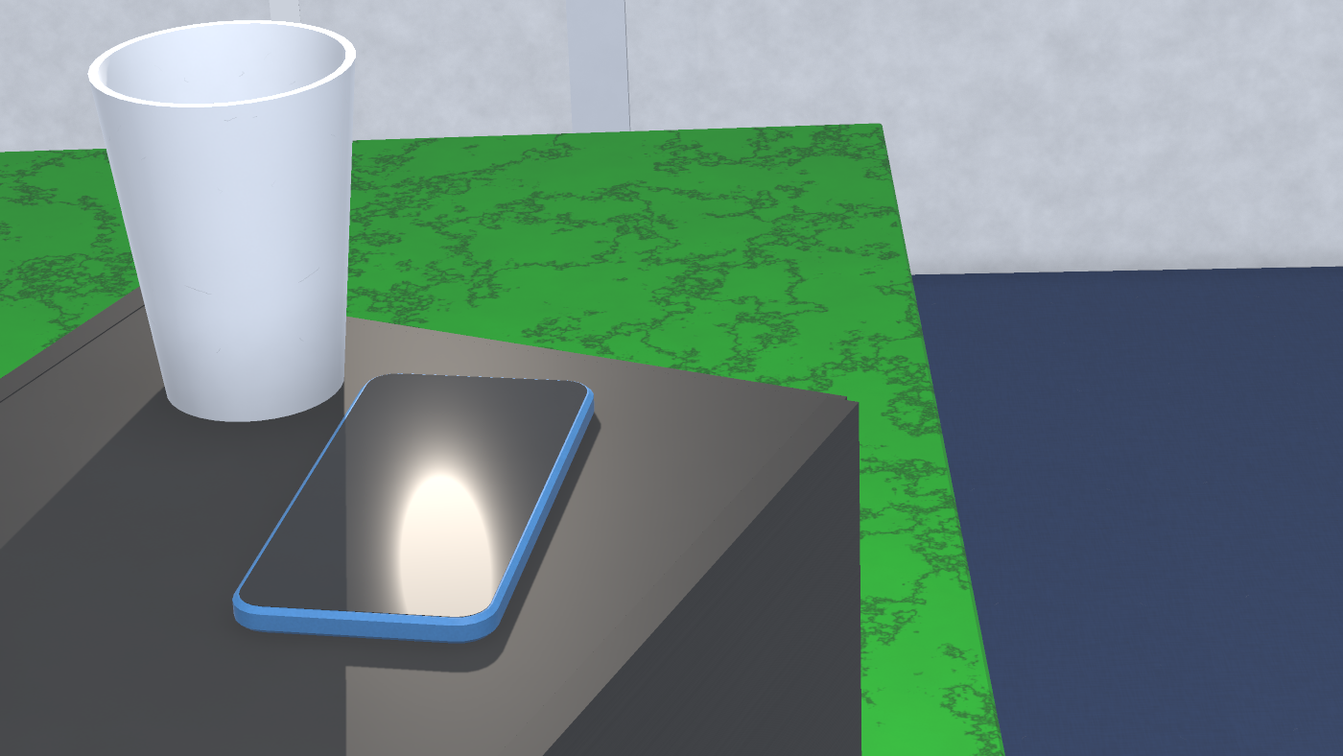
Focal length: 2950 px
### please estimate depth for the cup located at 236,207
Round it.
91 cm

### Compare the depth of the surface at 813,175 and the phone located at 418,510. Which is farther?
the surface at 813,175

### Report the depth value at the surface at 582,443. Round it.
93 cm

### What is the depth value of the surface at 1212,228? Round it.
423 cm

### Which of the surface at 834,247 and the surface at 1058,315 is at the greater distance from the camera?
the surface at 1058,315

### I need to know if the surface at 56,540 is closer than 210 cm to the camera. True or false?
true

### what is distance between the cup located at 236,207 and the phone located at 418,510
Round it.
12 cm

